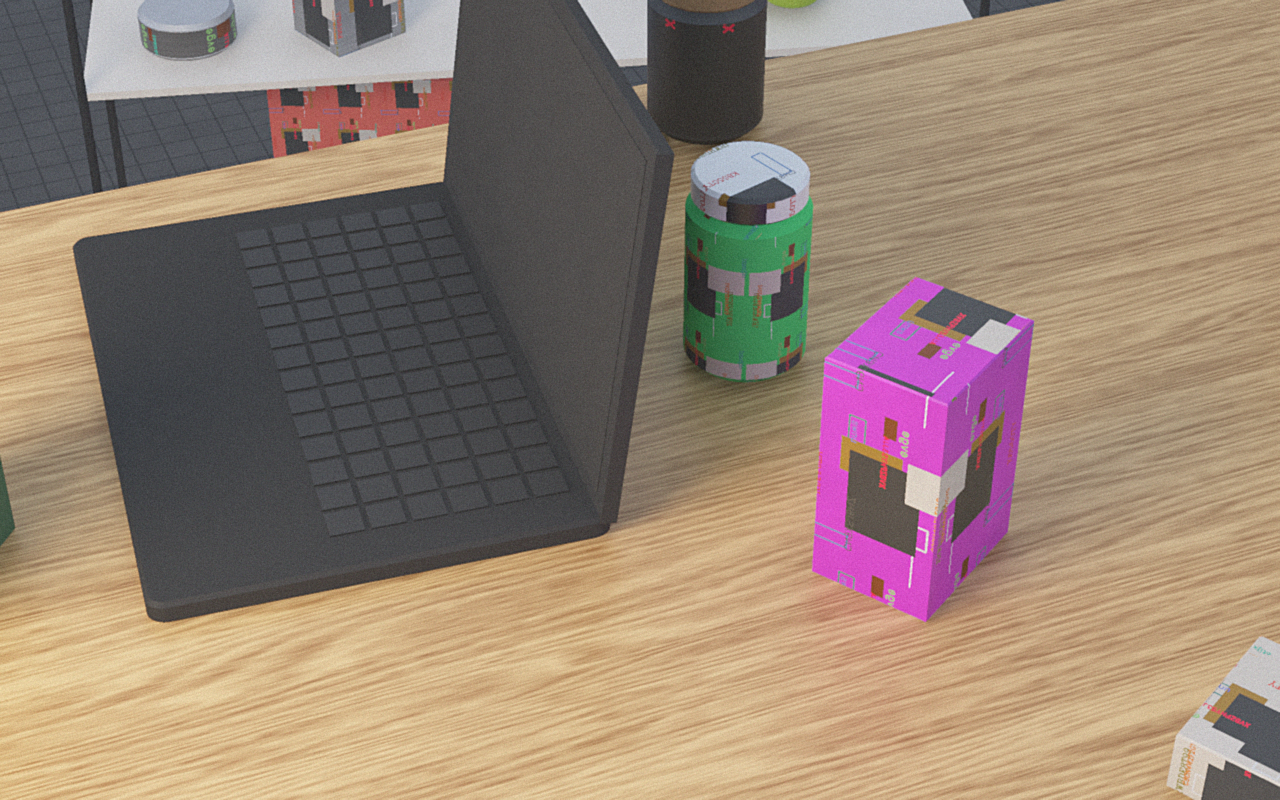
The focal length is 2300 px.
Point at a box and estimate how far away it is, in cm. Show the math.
Location: (919, 445)
Edges: (896, 608), (936, 285)
Size in pixels = sqrt((936 - 896)^2 + (608 - 285)^2) = 325 px
Actual size: about 14.2 cm
Depth = focal length * actual size / size in pixels = 2300 * 14.2 / 325 = 100.5 cm
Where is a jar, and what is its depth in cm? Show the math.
Location: (747, 261)
Edges: (744, 381), (750, 142)
Size in pixels = sqrt((750 - 744)^2 + (381 - 142)^2) = 239 px
Actual size: about 11.7 cm
Depth = focal length * actual size / size in pixels = 2300 * 11.7 / 239 = 112.6 cm
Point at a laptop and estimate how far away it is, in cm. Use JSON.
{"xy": [394, 343], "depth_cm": 114.6}
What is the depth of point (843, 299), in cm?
120.1
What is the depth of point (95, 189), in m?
2.028
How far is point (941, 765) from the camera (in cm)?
93.1
